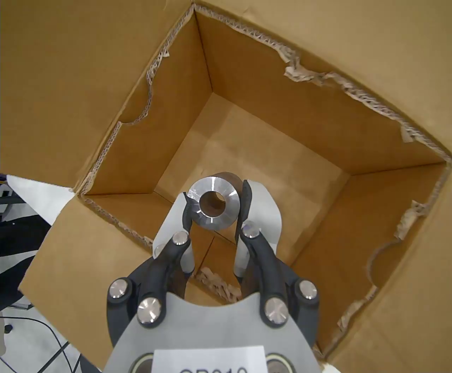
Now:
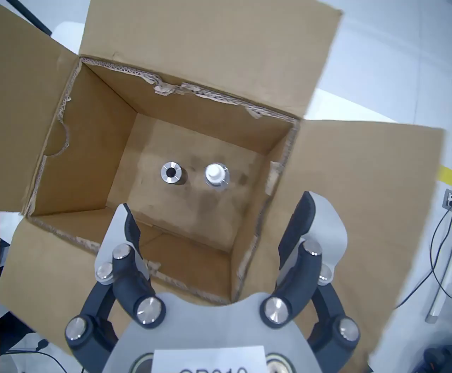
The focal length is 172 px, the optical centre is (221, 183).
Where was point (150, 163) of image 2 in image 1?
[215, 153]
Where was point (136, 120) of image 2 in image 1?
[208, 101]
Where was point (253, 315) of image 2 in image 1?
on the gripper
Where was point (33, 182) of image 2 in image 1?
[97, 153]
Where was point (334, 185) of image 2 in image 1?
out of view
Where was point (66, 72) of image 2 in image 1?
[174, 17]
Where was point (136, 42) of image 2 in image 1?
[281, 2]
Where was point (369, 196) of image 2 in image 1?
out of view
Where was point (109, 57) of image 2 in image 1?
[237, 13]
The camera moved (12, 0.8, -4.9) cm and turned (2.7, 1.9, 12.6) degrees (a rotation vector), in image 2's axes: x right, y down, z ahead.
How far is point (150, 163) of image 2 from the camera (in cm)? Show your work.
Same point in image 1: (215, 153)
Lens distortion: small
With the camera's turn undone = (215, 153) rotated by (-2.7, -1.9, -12.6) degrees = (204, 164)
Parallax in x = 204 − 150 = 54 px
Pixels from centre = 204 − 221 = -17 px
Depth = (focal length × move right − pixels from centre × move ahead) ÷ parallax = (172 × 12 − (-17) × (-4.9)) ÷ 54 = (2064 − 83.3) ÷ 54 = 1980.7 ÷ 54 = 36.7 cm
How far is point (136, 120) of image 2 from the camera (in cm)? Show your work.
Same point in image 1: (208, 101)
Lens distortion: small
With the camera's turn undone = (208, 101) rotated by (-2.7, -1.9, -12.6) degrees = (186, 116)
Parallax in x = 186 − 136 = 50 px
Pixels from centre = 186 − 221 = -35 px
Depth = (focal length × move right − pixels from centre × move ahead) ÷ parallax = (172 × 12 − (-35) × (-4.9)) ÷ 50 = (2064 − 171.5) ÷ 50 = 1892.5 ÷ 50 = 37.9 cm
